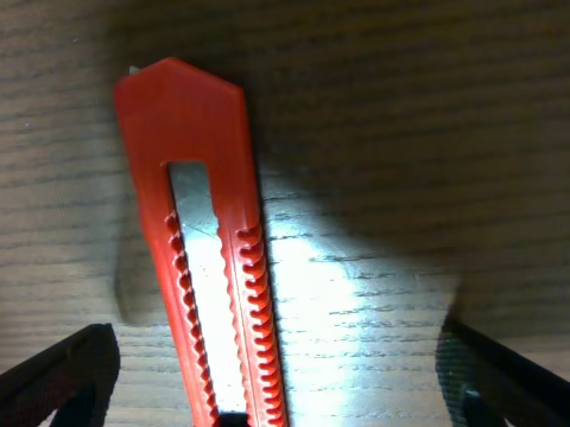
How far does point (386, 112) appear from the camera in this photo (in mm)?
75

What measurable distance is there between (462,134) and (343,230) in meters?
0.031

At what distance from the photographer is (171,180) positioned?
0.076 meters

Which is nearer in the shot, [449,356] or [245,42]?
[245,42]

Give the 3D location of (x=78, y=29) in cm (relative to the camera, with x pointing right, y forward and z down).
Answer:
(-4.0, 7.3, -3.6)

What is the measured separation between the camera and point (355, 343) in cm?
10.0

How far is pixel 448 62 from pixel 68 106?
0.250 ft

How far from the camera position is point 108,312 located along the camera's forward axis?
0.104 meters

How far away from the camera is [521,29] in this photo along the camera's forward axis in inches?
2.62

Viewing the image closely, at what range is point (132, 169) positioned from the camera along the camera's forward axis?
0.244 ft

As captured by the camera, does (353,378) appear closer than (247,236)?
No

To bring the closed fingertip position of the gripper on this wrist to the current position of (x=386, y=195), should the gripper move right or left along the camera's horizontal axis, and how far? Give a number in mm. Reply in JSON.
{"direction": "right", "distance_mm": 23}

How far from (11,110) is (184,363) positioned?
0.071 metres

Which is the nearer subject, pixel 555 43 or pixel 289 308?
pixel 555 43

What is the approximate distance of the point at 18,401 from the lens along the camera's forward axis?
0.205 ft

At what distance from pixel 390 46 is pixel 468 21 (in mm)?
14

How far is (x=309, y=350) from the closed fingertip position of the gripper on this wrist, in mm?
11

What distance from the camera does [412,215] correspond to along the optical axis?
0.273 ft

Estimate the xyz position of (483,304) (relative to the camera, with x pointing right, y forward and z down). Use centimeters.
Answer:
(4.7, 9.1, 2.1)

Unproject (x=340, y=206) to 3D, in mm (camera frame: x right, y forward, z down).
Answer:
(12, 84, -1)

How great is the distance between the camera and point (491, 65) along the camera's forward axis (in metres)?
0.069

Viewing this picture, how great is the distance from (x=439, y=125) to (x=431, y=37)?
1.6cm

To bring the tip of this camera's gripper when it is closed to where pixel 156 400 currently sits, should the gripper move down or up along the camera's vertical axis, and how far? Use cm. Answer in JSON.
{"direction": "down", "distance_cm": 2.3}

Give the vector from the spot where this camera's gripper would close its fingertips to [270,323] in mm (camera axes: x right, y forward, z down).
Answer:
(-2, -3, -8)

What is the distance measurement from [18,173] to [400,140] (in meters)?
0.086
